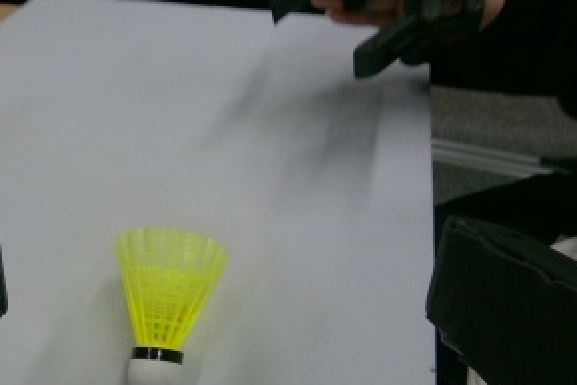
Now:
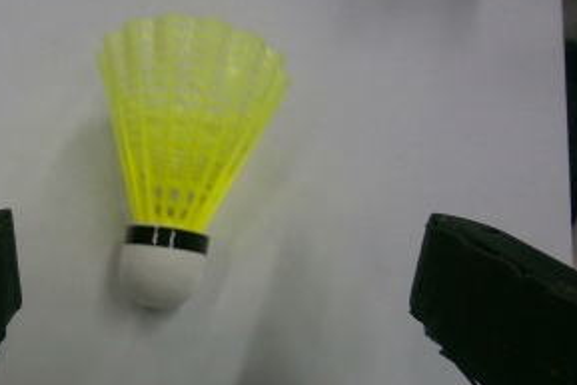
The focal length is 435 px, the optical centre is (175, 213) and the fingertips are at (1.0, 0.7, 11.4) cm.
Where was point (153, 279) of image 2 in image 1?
[148, 381]
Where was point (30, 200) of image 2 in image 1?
[71, 333]
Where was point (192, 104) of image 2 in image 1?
[166, 274]
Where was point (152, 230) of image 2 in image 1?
[146, 349]
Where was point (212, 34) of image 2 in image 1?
[175, 236]
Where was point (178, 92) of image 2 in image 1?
[157, 268]
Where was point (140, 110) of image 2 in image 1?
[137, 278]
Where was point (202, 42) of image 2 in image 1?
[169, 241]
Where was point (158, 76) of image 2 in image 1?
[146, 260]
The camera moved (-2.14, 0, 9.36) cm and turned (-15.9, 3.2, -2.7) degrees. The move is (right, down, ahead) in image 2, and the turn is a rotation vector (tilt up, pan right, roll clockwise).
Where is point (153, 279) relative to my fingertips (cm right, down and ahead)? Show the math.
Same point in image 1: (148, 381)
Lens distortion: small
Without the rotation = (148, 381) rotated by (15.9, -3.2, 2.7) degrees = (121, 251)
Parallax in x = 121 − 153 = -32 px
Pixels from centre = 121 − 175 = -54 px
Depth = (focal length × move right − pixels from centre × move ahead) ÷ parallax = (435 × (-2.14) − (-54) × 9.36) ÷ (-32) = (-930.9 − (-505.44)) ÷ (-32) = -425.46 ÷ (-32) = 13.3 cm
Right of the camera = (x − centre x) × depth ÷ focal length = (153 − 175) × 13.3 ÷ 435 = -0.7 cm
Down from the camera = (y − centre y) × depth ÷ focal length = (279 − 213) × 13.3 ÷ 435 = 2.0 cm
From the fingertips = (right, down, depth) − fingertips = (-0.7, 2.0, 13.3) − (1.0, 0.7, 11.4) = (-1.7, 1.3, 1.9) cm
Would the fingertips close on that exact spot? maybe
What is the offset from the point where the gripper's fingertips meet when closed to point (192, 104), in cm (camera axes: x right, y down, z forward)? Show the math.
Same point in image 1: (166, 274)
Lens distortion: small
Without the rotation = (166, 274) rotated by (15.9, -3.2, 2.7) degrees = (141, 151)
Parallax in x = 141 − 192 = -51 px
Pixels from centre = 141 − 175 = -34 px
Depth = (focal length × move right − pixels from centre × move ahead) ÷ parallax = (435 × (-2.14) − (-34) × 9.36) ÷ (-51) = (-930.9 − (-318.24)) ÷ (-51) = -612.66 ÷ (-51) = 12.0 cm
Right of the camera = (x − centre x) × depth ÷ focal length = (192 − 175) × 12.0 ÷ 435 = 0.5 cm
Down from the camera = (y − centre y) × depth ÷ focal length = (104 − 213) × 12.0 ÷ 435 = -3.0 cm
From the fingertips = (right, down, depth) − fingertips = (0.5, -3.0, 12.0) − (1.0, 0.7, 11.4) = (-0.5, -3.7, 0.6) cm
Would the fingertips close on that exact spot? no
